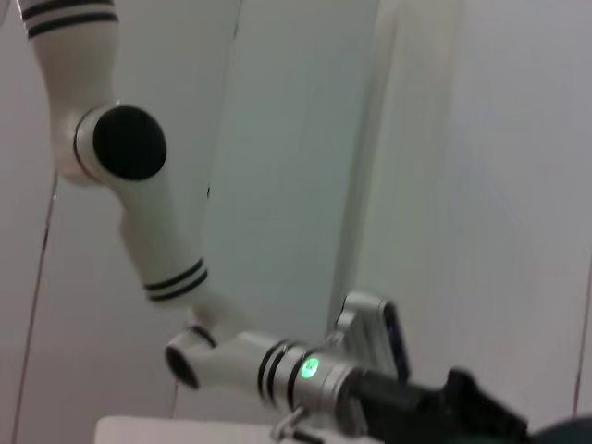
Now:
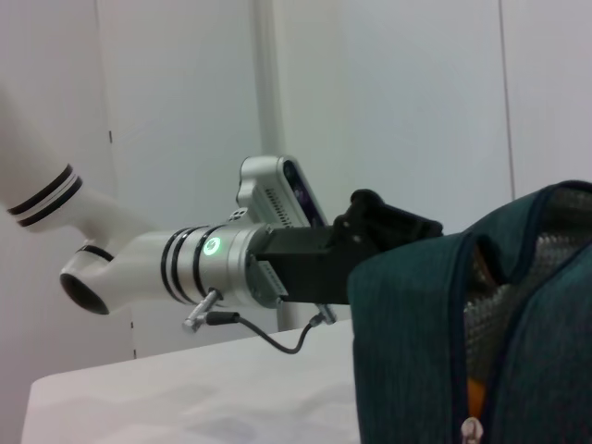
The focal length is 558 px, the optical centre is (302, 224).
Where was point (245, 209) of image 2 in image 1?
[341, 335]
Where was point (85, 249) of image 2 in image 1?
[193, 328]
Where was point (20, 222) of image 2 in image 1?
[151, 297]
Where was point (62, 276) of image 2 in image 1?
[168, 347]
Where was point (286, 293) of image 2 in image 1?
[366, 429]
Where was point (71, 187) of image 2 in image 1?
[198, 278]
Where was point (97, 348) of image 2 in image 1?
[139, 384]
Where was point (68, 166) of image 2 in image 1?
[200, 260]
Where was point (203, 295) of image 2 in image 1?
[291, 406]
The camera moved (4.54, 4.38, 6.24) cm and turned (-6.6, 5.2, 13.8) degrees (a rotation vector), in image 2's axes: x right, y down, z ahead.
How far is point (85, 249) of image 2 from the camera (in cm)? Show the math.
Match in image 1: (193, 328)
Lens distortion: small
Corrected for the turn = (193, 328) rotated by (6.6, -5.2, -13.8) degrees = (163, 294)
Shift in x = 163 - 85 = 78 px
Pixels from centre = 163 - 302 = -139 px
Depth = (focal length * move right - pixels from centre * move ahead) / shift = (558 * 4.54 - (-139) * 6.24) / 78 = (2533.32 - (-867.36)) / 78 = 3400.68 / 78 = 43.6 cm
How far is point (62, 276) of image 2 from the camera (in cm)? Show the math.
Match in image 1: (168, 347)
Lens distortion: small
Corrected for the turn = (168, 347) rotated by (6.6, -5.2, -13.8) degrees = (143, 318)
Shift in x = 143 - 62 = 81 px
Pixels from centre = 143 - 302 = -159 px
Depth = (focal length * move right - pixels from centre * move ahead) / shift = (558 * 4.54 - (-159) * 6.24) / 81 = (2533.32 - (-992.16)) / 81 = 3525.48 / 81 = 43.5 cm
